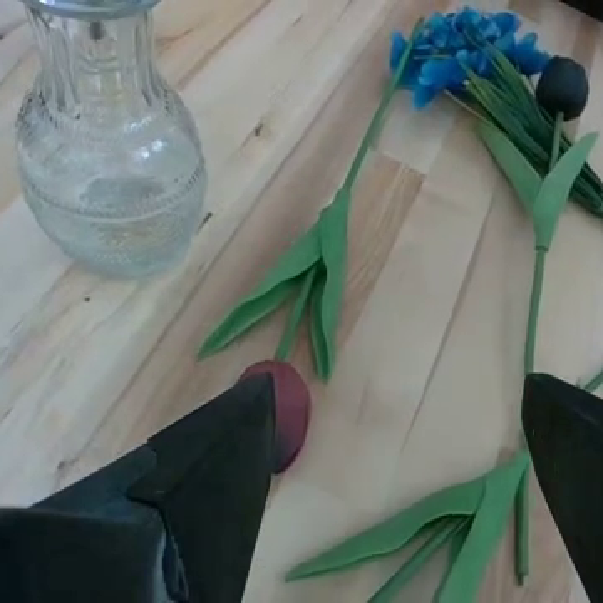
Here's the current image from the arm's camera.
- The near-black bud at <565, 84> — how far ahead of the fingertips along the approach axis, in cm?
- about 29.8 cm
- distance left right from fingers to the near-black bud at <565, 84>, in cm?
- right by 13.4 cm
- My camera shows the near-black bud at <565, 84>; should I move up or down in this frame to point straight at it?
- up
